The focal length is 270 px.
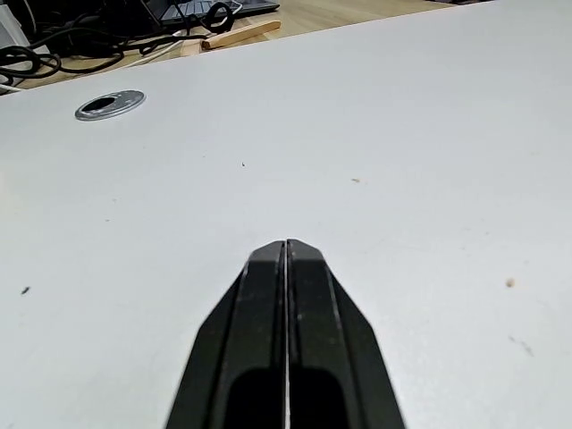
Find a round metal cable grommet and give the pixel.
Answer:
(109, 104)

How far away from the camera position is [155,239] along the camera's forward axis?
0.495 ft

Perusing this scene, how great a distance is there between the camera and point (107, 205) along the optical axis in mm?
177

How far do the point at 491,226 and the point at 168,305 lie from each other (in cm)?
16.1

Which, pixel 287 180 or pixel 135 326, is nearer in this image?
pixel 135 326

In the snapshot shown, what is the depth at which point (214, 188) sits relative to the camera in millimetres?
175

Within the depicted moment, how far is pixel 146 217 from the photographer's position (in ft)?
0.538

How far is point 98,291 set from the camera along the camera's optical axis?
13.3 centimetres

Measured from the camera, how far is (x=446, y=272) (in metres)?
0.121

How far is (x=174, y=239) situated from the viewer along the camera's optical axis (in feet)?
0.489

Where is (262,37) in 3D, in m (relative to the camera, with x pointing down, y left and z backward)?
(-0.328, 0.040, -0.463)

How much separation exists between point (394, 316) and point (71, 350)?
135 mm

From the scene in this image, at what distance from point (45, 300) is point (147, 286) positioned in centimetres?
5.4

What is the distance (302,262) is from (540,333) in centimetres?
9.9

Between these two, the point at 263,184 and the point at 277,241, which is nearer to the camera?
the point at 277,241

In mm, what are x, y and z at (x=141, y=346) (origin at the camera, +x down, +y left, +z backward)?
(47, 58, -110)

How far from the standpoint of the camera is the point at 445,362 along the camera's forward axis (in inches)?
3.83

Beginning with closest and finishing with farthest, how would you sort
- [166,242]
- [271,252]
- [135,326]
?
1. [271,252]
2. [135,326]
3. [166,242]
